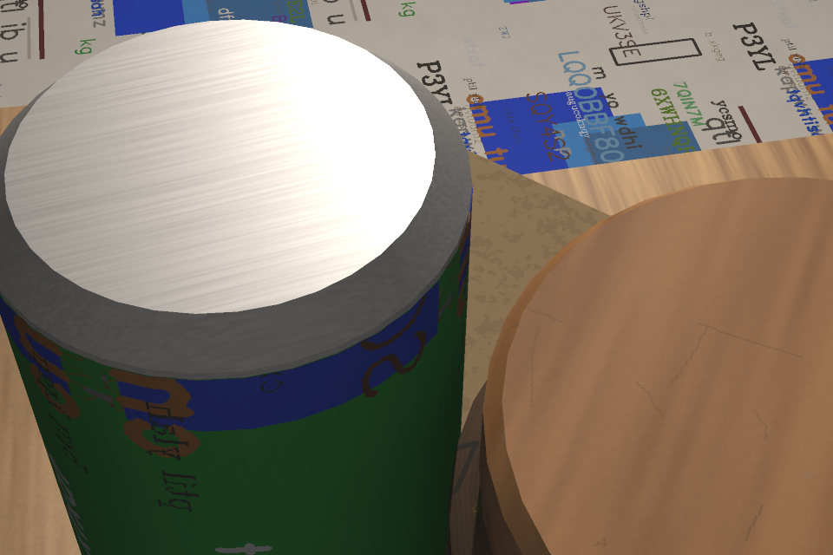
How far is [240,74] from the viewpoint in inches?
6.06

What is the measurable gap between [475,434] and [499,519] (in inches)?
0.97

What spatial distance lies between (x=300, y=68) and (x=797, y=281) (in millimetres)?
63

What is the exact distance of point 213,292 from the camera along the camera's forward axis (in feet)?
0.434

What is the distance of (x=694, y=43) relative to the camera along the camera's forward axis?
166.1cm

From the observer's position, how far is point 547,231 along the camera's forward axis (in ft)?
0.920

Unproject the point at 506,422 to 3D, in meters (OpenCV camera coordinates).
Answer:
(0.010, 0.016, 0.149)

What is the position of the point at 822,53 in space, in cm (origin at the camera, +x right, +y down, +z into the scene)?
(48.5, -26.8, 165.0)

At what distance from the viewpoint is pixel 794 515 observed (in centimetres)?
14.2

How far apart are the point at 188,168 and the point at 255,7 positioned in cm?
160.4

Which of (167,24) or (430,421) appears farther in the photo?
(167,24)

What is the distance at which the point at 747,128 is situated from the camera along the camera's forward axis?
5.116 feet

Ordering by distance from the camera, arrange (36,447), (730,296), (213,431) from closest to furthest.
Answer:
(213,431)
(730,296)
(36,447)

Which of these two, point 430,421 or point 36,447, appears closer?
point 430,421

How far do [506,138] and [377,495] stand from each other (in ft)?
4.613

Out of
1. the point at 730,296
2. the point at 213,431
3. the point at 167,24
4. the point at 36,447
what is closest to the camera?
the point at 213,431

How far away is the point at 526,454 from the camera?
14.7 centimetres

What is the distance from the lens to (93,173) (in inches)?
5.64

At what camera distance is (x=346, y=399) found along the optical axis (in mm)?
140

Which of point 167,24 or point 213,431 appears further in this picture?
point 167,24

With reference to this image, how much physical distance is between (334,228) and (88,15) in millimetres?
1635

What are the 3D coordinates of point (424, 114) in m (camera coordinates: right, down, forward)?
(0.001, -0.018, 0.150)
